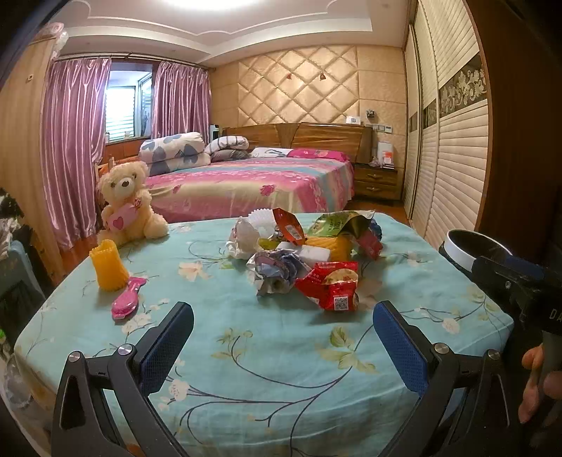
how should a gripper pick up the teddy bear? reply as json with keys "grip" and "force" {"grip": "around the torso", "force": "gentle"}
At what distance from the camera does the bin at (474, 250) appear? approx. 40.1 cm
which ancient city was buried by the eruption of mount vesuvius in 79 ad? pompeii was buried by that eruption.
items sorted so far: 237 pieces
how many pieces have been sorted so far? 237 pieces
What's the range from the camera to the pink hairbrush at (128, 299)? approx. 24.7 cm
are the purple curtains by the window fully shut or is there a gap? they're parted, so you can see the window between them.
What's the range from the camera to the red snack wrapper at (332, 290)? approx. 24.2 cm
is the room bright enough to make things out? yes, the room is well lit and the main things are easy to make out.
